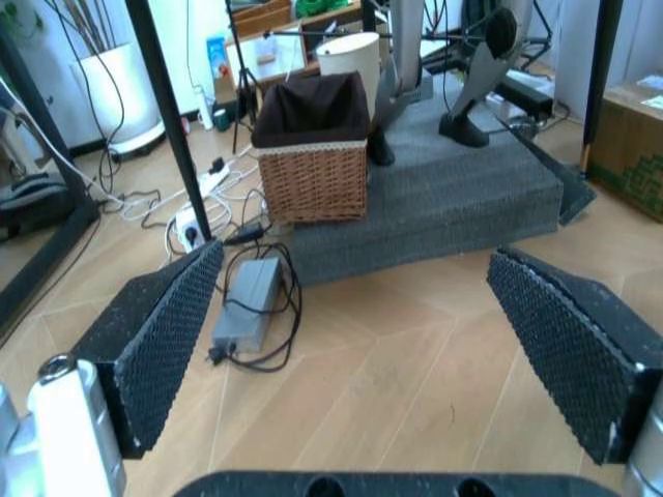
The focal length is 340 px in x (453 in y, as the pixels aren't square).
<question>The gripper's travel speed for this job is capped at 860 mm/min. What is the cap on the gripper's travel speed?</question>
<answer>The travel speed is capped at 860 mm/min.</answer>
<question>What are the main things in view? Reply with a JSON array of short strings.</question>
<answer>["wicker basket", "grey platform", "white plant pot", "cardboard box", "grey power adapter", "power strip", "cables", "tripod", "gripper fingers"]</answer>
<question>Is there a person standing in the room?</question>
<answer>No, nobody is visible.</answer>
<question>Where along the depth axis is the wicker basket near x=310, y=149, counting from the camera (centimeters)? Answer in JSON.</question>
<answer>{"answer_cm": 90.9}</answer>
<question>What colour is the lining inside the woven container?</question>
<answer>The lining is dark brown.</answer>
